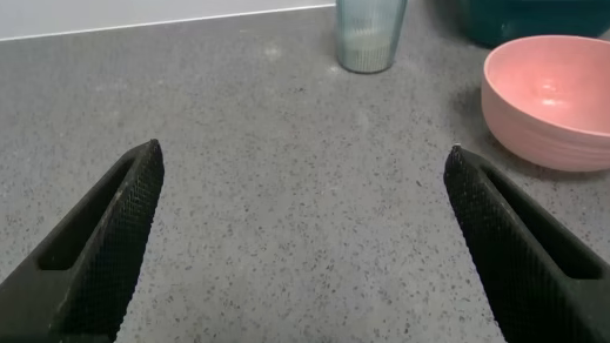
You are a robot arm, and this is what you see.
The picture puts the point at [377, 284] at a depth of 0.28m.
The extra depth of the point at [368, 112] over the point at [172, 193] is 0.08m.
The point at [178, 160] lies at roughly 0.38m from the camera.
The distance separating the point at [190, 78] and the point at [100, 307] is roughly 0.46m.
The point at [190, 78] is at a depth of 0.49m.
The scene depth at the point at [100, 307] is 0.08m.
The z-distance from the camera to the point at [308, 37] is 0.56m.
